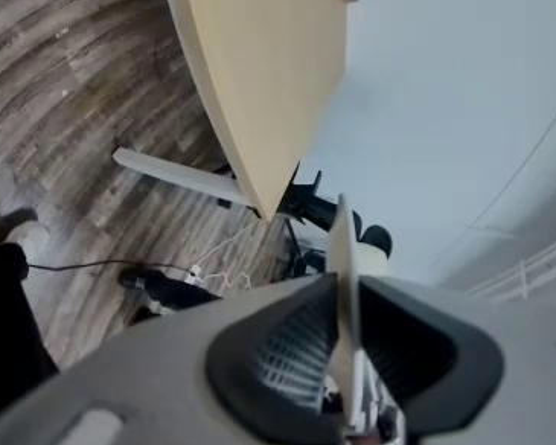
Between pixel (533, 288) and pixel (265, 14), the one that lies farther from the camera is pixel (533, 288).
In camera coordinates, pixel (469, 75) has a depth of 0.76 m.
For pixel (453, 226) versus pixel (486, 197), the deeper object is pixel (453, 226).
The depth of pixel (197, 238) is 1.59 m.
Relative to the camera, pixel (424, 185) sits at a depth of 1.58 m.
